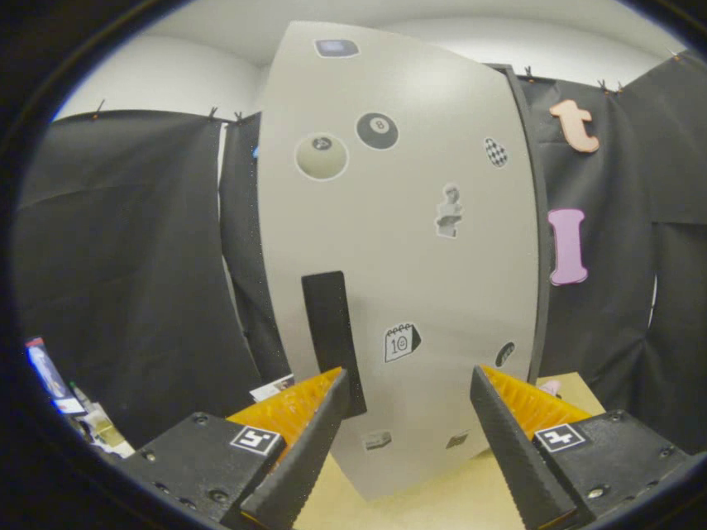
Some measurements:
The distance from the camera to point 619,322 is 0.632 m.
In the comparison between point 613,365 and point 527,138, the closer to the camera is point 527,138.
From the viewpoint of this photo, point 218,215 is 1.117 m away.
From where the picture was taken, point 551,156 is about 0.691 m away.
